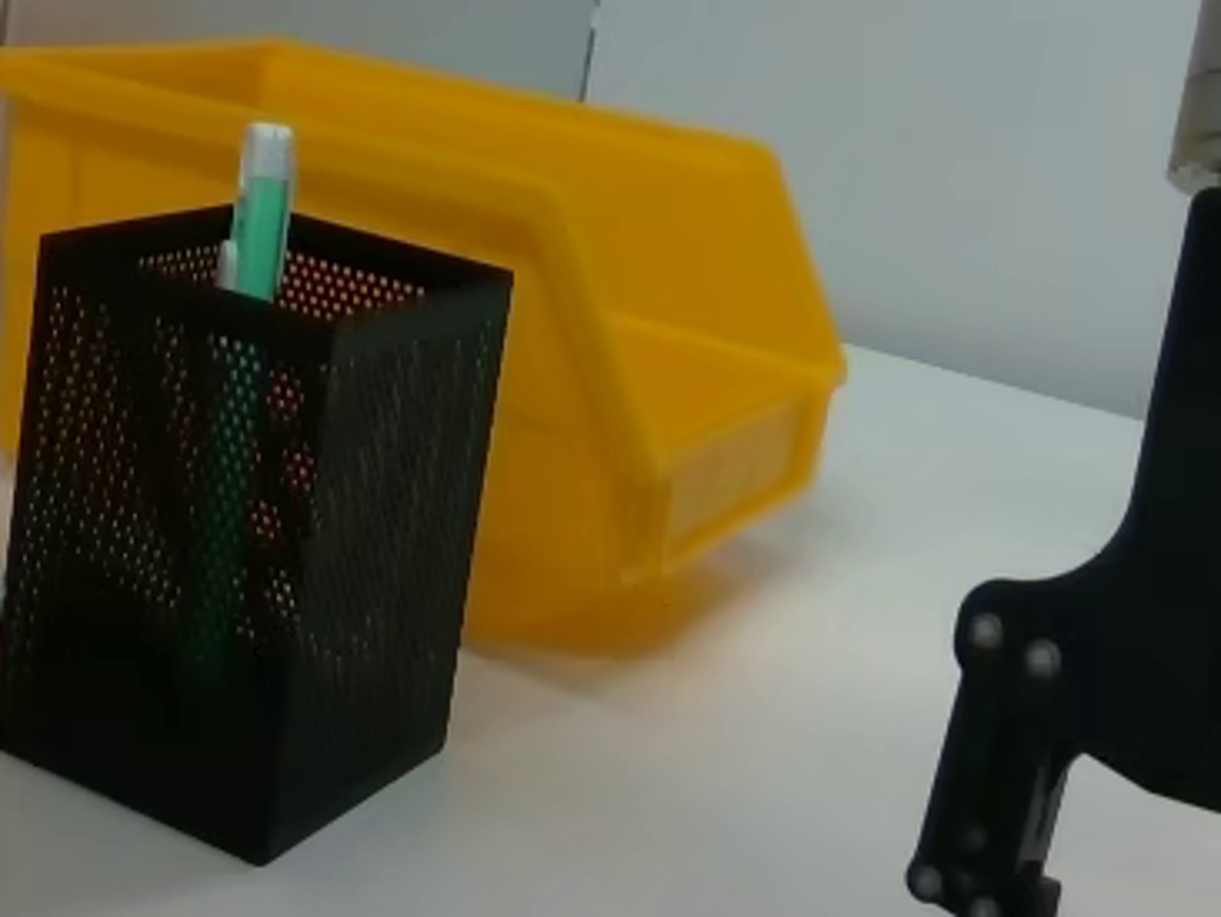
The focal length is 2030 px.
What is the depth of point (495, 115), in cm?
62.6
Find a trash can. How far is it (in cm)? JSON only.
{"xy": [545, 348], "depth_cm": 48.9}
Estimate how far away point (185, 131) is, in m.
0.53
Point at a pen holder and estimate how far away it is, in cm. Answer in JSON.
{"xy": [248, 565], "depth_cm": 38.6}
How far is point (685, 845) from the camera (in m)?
0.43
